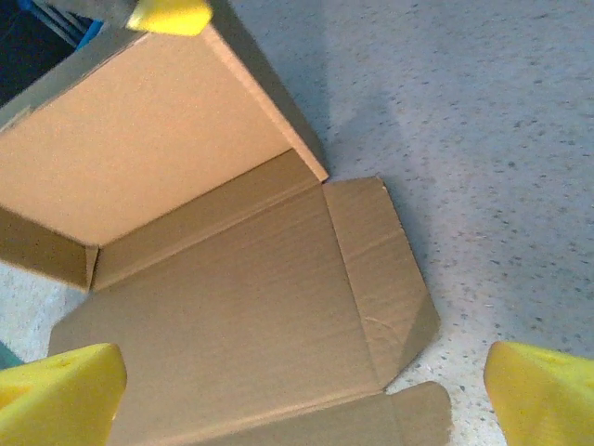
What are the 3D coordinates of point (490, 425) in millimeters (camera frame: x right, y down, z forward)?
(101, 104, 189)

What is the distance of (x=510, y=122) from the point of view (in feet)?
0.818

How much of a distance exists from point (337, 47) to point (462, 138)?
0.170m

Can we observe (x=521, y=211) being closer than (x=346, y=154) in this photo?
Yes

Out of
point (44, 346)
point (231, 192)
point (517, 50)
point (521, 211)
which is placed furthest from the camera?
point (44, 346)

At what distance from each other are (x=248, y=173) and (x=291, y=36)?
0.176 meters

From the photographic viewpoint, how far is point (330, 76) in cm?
34.5

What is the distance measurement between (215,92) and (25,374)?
0.230 metres

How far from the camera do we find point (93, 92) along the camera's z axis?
0.778 feet

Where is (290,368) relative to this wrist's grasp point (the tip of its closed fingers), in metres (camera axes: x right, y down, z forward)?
(-0.006, 0.062, 0.156)

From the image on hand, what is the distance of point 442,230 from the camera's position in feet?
0.792

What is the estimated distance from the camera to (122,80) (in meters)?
0.235

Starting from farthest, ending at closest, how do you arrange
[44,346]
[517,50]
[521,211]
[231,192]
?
[44,346] → [231,192] → [517,50] → [521,211]

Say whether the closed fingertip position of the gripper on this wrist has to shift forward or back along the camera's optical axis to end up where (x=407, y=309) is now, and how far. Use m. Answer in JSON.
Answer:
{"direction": "forward", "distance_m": 0.137}

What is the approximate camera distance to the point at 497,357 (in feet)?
0.288

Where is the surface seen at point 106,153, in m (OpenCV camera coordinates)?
(-0.154, -0.059, 0.290)

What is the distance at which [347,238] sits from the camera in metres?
0.267

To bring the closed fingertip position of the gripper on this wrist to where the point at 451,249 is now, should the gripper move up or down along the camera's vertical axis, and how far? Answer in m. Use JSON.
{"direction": "up", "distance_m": 0.020}

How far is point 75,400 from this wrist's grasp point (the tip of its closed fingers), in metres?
0.051

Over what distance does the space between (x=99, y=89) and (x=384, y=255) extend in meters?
0.219

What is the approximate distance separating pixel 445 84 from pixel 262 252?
19.8cm

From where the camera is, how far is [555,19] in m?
0.264

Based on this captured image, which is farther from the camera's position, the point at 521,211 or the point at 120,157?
the point at 120,157

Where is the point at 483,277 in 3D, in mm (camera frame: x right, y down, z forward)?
(112, 31, 219)

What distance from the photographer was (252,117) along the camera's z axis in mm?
291

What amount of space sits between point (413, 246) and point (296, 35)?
27.9 cm

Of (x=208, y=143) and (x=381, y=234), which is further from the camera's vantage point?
(x=208, y=143)
